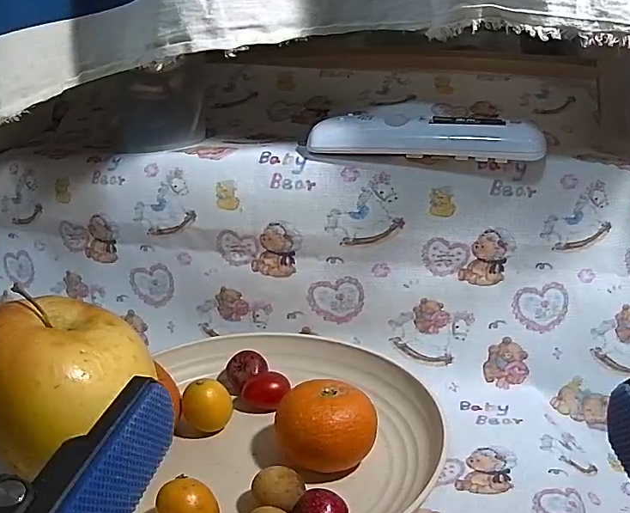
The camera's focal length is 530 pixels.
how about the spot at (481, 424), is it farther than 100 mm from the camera Yes.
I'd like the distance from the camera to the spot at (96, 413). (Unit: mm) Around 178 mm.
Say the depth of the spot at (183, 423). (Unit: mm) Around 279 mm.
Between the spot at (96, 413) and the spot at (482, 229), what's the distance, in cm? Around 23.3 cm.
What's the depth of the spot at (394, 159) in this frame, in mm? Around 302 mm.
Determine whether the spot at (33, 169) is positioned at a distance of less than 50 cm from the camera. Yes.
